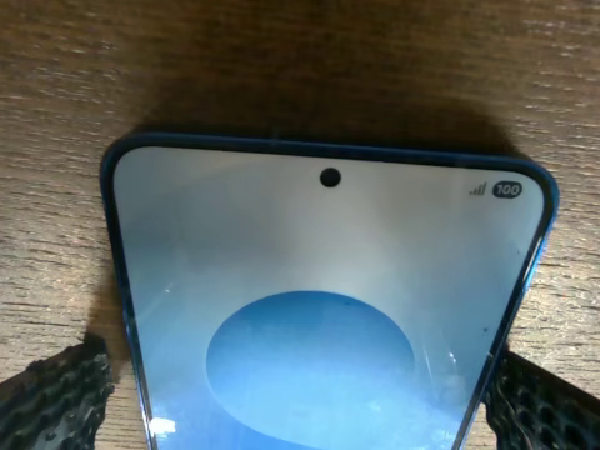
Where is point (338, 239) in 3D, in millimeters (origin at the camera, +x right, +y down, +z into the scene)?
(7, 3, 75)

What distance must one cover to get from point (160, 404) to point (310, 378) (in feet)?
0.121

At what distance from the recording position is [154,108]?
0.069 meters

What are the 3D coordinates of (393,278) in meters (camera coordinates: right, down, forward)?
(0.018, 0.010, 0.079)

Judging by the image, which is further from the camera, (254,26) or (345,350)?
(345,350)

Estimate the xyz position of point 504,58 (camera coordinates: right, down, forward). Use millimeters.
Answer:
(33, -27, 65)

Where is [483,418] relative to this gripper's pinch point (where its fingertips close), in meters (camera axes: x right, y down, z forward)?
(0.048, 0.016, 0.009)

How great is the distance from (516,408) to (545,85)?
0.066 metres

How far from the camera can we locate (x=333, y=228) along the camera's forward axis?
74 mm

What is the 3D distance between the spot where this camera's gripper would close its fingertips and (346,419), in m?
0.017

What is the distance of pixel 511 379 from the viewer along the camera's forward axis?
88mm

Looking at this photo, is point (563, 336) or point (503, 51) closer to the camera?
point (503, 51)

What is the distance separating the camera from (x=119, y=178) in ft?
0.229

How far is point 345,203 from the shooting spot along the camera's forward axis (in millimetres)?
72

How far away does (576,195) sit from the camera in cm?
7.5

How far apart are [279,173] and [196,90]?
0.064ft

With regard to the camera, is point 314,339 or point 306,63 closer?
point 306,63

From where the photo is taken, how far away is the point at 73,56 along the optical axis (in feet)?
0.216

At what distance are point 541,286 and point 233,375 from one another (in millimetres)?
70

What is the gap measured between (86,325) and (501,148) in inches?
3.71

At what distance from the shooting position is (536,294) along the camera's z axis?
0.086m

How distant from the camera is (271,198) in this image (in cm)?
7.1

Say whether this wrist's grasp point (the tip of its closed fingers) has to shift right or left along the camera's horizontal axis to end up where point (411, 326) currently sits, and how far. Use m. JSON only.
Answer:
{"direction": "right", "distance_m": 0.023}
